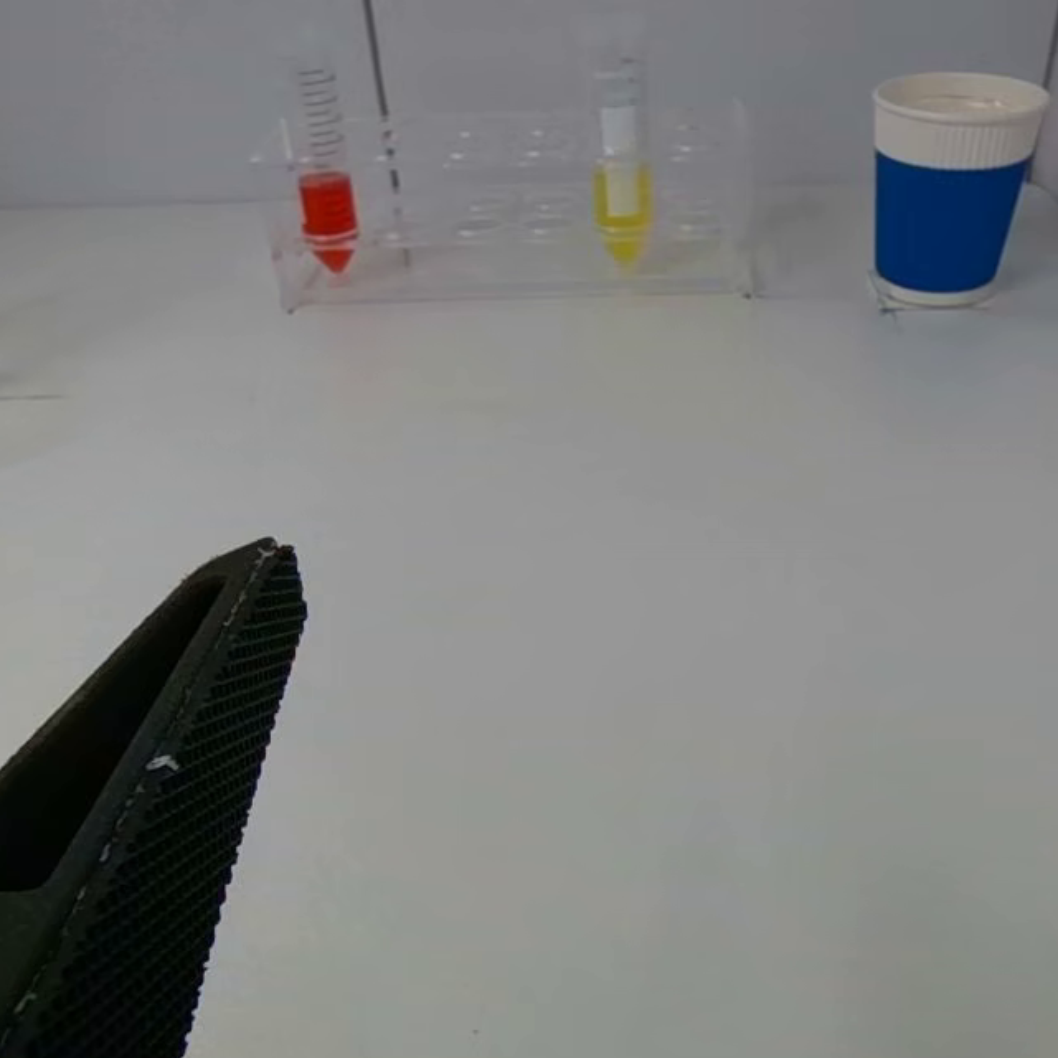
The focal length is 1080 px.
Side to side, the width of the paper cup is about 64 mm.
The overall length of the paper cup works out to 110 mm.
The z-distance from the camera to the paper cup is 456 mm.
